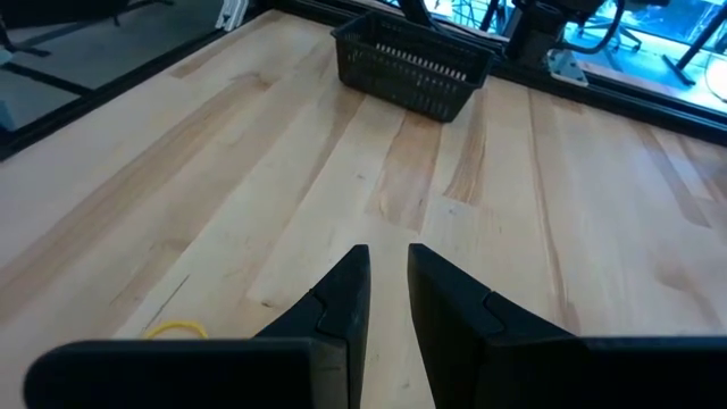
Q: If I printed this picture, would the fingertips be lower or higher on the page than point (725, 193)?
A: lower
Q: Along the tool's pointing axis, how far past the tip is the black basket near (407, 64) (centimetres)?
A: 28.6 centimetres
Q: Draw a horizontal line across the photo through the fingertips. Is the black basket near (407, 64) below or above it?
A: above
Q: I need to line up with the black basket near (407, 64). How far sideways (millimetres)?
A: 32 millimetres to the right
